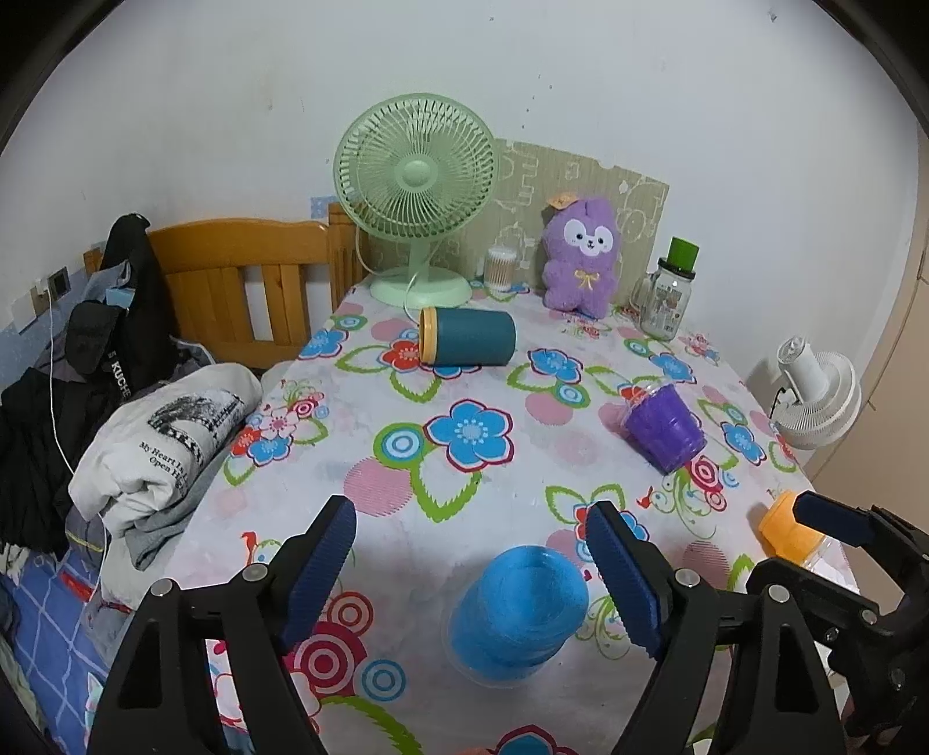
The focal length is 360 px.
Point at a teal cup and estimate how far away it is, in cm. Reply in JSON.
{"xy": [468, 337], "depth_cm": 39.7}
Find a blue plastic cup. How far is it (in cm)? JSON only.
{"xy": [520, 610], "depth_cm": 13.7}
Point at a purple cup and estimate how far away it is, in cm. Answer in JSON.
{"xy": [665, 421], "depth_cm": 30.3}
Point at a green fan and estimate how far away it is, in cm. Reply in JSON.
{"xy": [416, 192], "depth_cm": 38.9}
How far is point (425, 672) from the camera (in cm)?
16.9
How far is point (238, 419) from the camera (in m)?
0.490
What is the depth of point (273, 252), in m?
0.597
